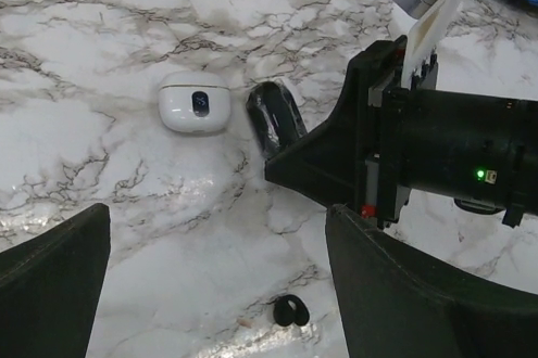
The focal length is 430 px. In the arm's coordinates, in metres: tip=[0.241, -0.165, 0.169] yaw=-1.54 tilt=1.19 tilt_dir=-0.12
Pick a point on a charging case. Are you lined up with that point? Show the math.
Charging case: at (194, 98)
Going straight down, the gripper lands at: (148, 250)
Gap right in the picture ≈ 0.022 m
Gap up in the picture ≈ 0.104 m
Picture right, in the arm's axes = (cos(yaw), sin(yaw)) = (cos(-1.54), sin(-1.54)) = (0.031, -1.000)
Picture up, in the arm's axes = (-sin(yaw), cos(yaw)) = (1.000, 0.031)
Move = gap right × picture right + gap up × picture up = 0.022 × (0.031, -1.000) + 0.104 × (1.000, 0.031) = (0.105, -0.019) m
Goal = tip + move = (0.241, -0.165) + (0.105, -0.019) = (0.346, -0.184) m
Distance to move = √(0.105² + (-0.019)²) = 0.107 m
Lined up (within 0.02 m)? 0.107 ≥ 0.02, so no
